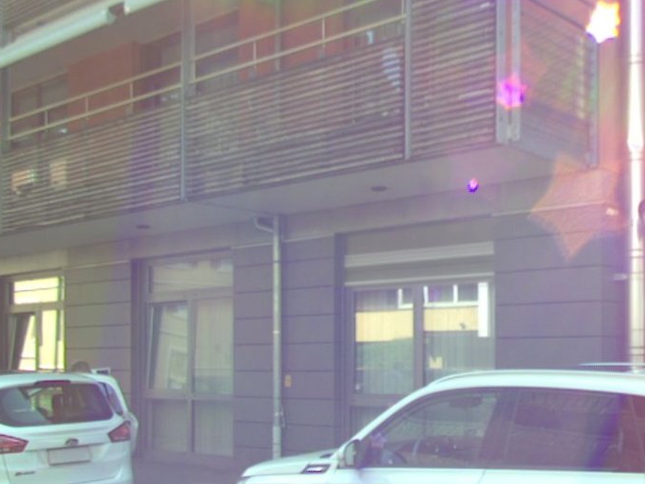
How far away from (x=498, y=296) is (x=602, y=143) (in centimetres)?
214

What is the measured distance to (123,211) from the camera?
1199 centimetres

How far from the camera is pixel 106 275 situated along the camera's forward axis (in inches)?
588

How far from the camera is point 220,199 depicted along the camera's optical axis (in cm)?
1078

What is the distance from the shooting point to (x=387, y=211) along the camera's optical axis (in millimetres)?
11019

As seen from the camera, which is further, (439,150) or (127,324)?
(127,324)

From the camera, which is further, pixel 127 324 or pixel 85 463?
pixel 127 324

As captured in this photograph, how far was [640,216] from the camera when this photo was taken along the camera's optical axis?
29.6 ft

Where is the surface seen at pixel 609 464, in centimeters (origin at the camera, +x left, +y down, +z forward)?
(-129, 97, 408)

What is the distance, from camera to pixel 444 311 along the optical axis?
431 inches

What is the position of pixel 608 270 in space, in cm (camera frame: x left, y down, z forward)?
(-280, 27, 903)

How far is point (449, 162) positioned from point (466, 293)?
239 cm

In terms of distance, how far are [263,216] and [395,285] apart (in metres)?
2.02

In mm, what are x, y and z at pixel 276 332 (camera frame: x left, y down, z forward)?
(563, 1117, 11907)

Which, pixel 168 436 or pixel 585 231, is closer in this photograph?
pixel 585 231

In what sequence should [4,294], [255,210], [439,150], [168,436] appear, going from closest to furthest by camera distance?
[439,150], [255,210], [168,436], [4,294]

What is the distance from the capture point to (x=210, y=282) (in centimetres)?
1405

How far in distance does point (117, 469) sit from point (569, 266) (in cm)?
478

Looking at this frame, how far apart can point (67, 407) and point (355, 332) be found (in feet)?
12.9

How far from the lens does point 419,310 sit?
10763mm

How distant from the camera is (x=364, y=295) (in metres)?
11.4

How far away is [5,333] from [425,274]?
9.75 m

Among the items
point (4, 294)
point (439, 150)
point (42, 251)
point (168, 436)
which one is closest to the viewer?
point (439, 150)
